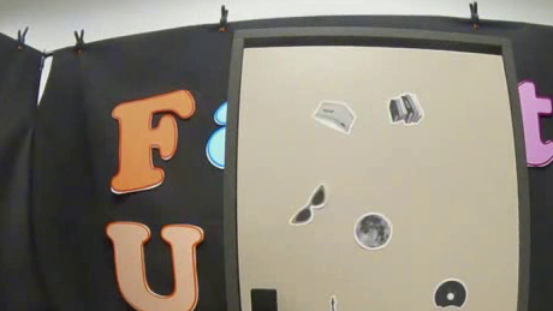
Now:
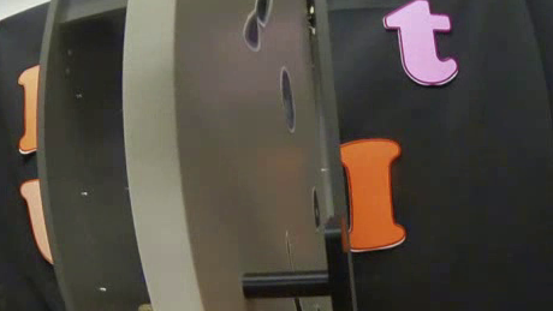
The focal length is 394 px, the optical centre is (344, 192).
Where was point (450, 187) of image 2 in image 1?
[545, 258]
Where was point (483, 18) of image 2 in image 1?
out of view
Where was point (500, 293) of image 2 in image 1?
out of view
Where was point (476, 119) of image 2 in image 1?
out of view
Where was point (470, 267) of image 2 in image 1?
out of view
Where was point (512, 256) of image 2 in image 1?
out of view
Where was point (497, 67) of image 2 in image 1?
out of view
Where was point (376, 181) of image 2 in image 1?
hidden
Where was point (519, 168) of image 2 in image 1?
out of view
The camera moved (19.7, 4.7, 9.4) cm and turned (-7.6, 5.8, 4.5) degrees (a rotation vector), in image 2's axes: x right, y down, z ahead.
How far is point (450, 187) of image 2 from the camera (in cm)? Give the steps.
Same point in image 1: (545, 258)
Lens distortion: too large to triangulate
Estimated depth ≈ 93.7 cm
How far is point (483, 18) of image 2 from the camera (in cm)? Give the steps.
Same point in image 1: out of view, so can't triangulate
Estimated depth ≈ 92.1 cm
